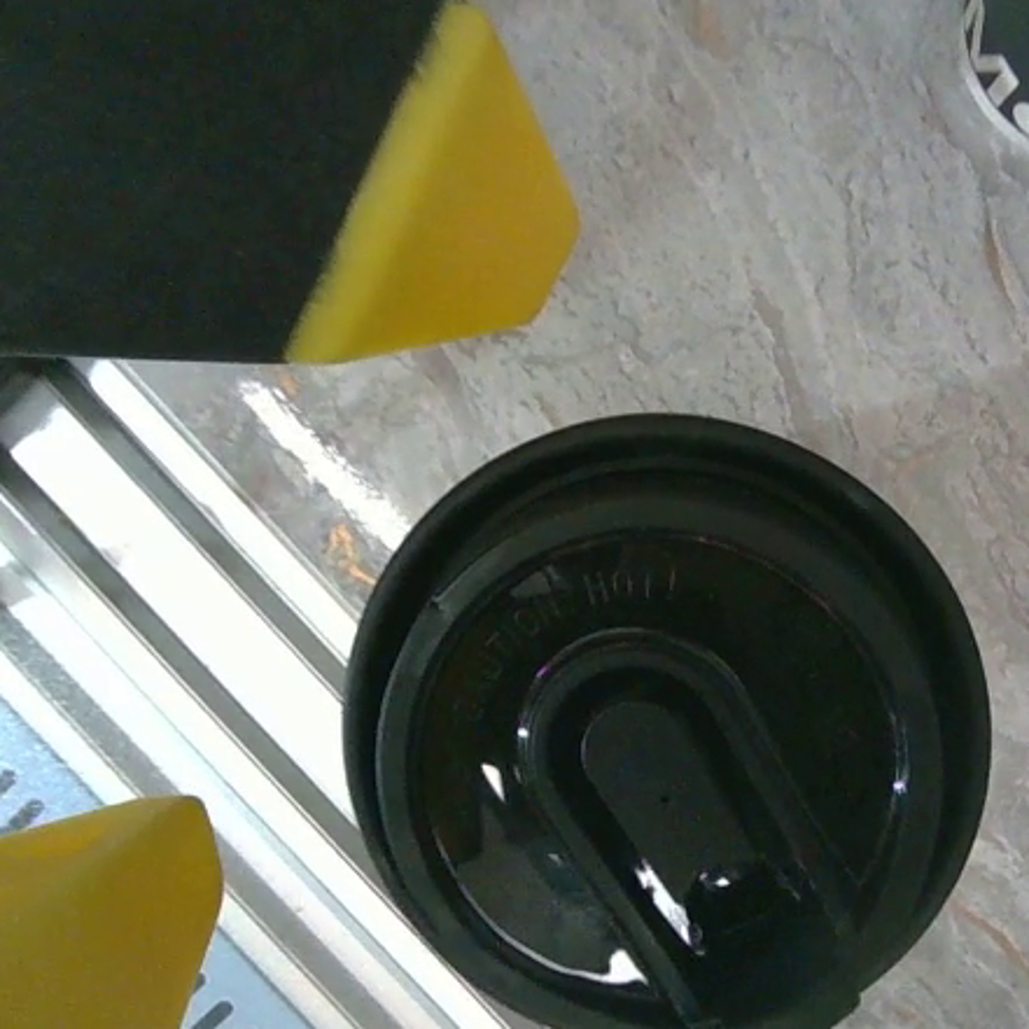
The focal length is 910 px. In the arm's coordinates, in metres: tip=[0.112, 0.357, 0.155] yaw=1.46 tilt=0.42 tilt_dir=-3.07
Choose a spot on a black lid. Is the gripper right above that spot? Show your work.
Black lid: at (661, 722)
Where the gripper would land: (646, 792)
Offset right in the picture ≈ 0.002 m
Offset up in the picture ≈ 0.008 m
Picture right, in the arm's axes = (cos(yaw), sin(yaw)) = (cos(1.46), sin(1.46)) = (0.111, 0.994)
Picture up, in the arm's axes = (-sin(yaw), cos(yaw)) = (-0.994, 0.111)
Move = offset right × picture right + offset up × picture up = 0.002 × (0.111, 0.994) + 0.008 × (-0.994, 0.111) = (-0.008, 0.003) m
Goal = tip + move = (0.112, 0.357) + (-0.008, 0.003) = (0.104, 0.360) m
Length of the move = √((-0.008)² + 0.003²) = 0.009 m
Lined up (within 0.02 m)? 0.009 < 0.02, so yes
